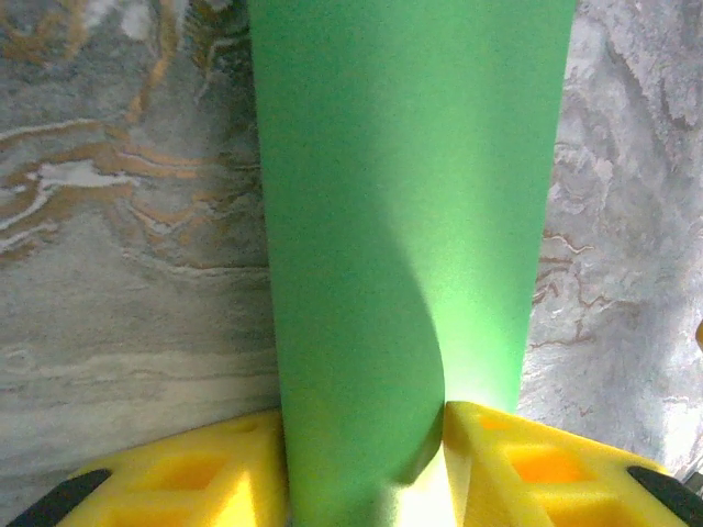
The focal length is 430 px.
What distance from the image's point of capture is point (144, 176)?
63mm

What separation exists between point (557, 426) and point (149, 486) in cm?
16.3

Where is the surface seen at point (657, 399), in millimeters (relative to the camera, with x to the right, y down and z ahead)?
(176, 79, 250)

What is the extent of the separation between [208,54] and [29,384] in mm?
55

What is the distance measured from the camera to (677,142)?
0.542 feet

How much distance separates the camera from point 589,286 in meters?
0.16

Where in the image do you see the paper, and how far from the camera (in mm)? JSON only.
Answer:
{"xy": [406, 220], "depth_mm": 70}

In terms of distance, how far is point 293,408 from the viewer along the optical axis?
0.258 ft

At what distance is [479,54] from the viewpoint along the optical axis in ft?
0.23

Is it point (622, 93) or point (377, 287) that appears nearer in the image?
point (377, 287)

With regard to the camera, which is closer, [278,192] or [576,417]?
[278,192]

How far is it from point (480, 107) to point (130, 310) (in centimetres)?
6.6

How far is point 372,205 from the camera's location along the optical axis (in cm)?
6.6

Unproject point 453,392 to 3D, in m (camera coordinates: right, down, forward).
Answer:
(0.020, 0.027, 0.092)

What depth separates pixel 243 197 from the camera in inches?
2.84

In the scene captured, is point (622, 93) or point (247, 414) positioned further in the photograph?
point (622, 93)

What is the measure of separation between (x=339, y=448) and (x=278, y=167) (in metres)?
0.05

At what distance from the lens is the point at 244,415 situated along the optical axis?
8.3 cm
